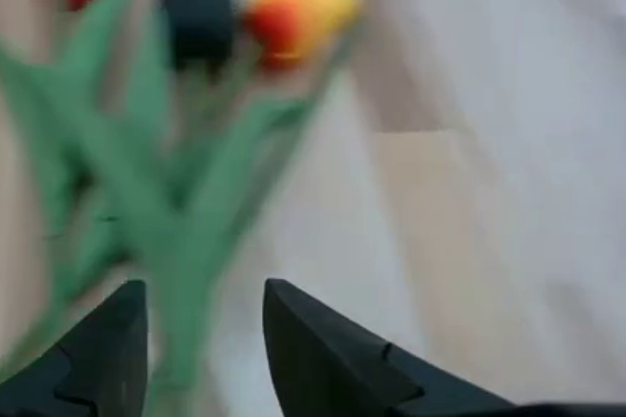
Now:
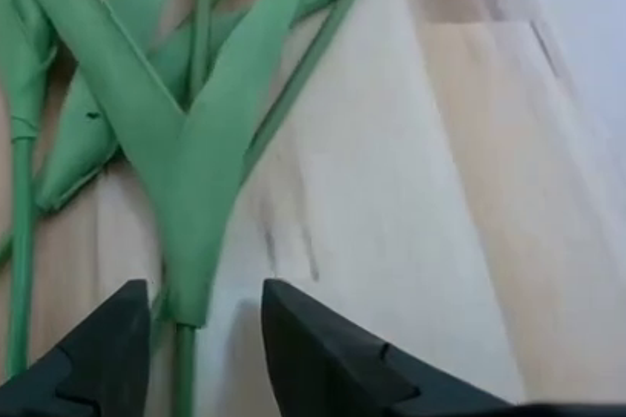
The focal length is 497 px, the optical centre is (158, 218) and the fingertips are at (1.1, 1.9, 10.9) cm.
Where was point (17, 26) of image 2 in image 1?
[50, 151]
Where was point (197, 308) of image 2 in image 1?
[188, 371]
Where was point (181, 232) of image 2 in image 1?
[177, 309]
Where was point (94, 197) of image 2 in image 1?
[107, 286]
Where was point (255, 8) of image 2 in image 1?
[234, 126]
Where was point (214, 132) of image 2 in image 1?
[203, 225]
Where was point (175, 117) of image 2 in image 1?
[172, 214]
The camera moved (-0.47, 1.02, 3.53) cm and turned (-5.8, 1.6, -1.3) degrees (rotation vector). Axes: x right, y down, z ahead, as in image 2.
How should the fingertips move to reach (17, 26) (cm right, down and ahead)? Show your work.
Same point in image 1: (50, 151)
Lens distortion: small
Corrected for the turn = (50, 151) rotated by (5.8, -1.6, 1.3) degrees = (35, 96)
Disparity in y = 96 − 26 = 70 px
Pixels from centre = 96 − 218 = -122 px
Depth = (focal length × move down − pixels from centre × move ahead) / disparity = (497 × 1.02 − (-122) × 3.53) / 70 = (506.94 − (-430.66)) / 70 = 937.6 / 70 = 13.4 cm
Right of the camera = (x − centre x) × depth / focal length = (17 − 158) × 13.4 / 497 = -3.8 cm
Down from the camera = (y − centre y) × depth / focal length = (26 − 218) × 13.4 / 497 = -5.2 cm
From the fingertips = (right, down, depth) − fingertips = (-3.8, -5.2, 13.4) − (1.1, 1.9, 10.9) = (-4.9, -7.1, 2.5) cm
Between the fingers? no
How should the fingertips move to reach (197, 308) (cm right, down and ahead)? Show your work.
Same point in image 1: (188, 371)
Lens distortion: small
Corrected for the turn = (188, 371) rotated by (5.8, -1.6, 1.3) degrees = (171, 318)
Disparity in x = 171 − 197 = -26 px
Pixels from centre = 171 − 158 = 13 px
Depth = (focal length × move right − pixels from centre × move ahead) / disparity = (497 × (-0.47) − 13 × 3.53) / (-26) = (-233.59 − 45.89) / (-26) = -279.48 / (-26) = 10.7 cm
Right of the camera = (x − centre x) × depth / focal length = (197 − 158) × 10.7 / 497 = 0.8 cm
Down from the camera = (y − centre y) × depth / focal length = (308 − 218) × 10.7 / 497 = 1.9 cm
From the fingertips = (right, down, depth) − fingertips = (0.8, 1.9, 10.7) − (1.1, 1.9, 10.9) = (-0.3, 0.0, -0.2) cm
Between the fingers? yes
